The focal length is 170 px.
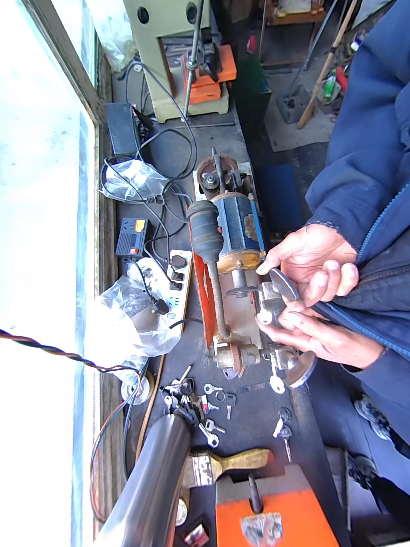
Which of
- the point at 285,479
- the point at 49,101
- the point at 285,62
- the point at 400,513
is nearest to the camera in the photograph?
the point at 285,479

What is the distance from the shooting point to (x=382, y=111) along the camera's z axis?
221 millimetres

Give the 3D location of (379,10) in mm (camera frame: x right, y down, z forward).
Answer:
(1038, -1561, 1032)

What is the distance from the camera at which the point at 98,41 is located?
491 millimetres

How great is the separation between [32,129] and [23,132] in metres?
0.064

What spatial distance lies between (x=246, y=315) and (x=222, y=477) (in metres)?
0.302

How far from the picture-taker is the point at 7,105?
1.117 metres

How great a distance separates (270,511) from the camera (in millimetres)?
262

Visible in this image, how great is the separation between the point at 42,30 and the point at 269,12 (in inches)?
57.33

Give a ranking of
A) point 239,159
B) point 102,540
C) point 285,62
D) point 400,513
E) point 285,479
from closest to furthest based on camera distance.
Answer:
point 102,540 → point 285,479 → point 239,159 → point 400,513 → point 285,62

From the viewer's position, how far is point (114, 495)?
0.301m

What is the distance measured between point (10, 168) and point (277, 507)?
2.121m

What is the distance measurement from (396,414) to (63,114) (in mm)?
2051

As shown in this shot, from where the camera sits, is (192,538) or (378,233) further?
(192,538)

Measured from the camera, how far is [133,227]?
0.435 metres

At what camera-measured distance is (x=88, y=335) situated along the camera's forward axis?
1.085ft

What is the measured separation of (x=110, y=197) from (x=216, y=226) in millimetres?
351

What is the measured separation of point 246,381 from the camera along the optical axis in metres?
0.373

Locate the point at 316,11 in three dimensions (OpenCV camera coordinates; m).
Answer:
(0.666, -1.568, 1.042)

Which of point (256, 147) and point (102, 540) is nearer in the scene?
point (102, 540)

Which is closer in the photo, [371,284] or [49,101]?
[371,284]

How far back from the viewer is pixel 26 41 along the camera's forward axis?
91.6 centimetres

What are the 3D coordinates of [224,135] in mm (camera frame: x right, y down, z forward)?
(56, -403, 508)
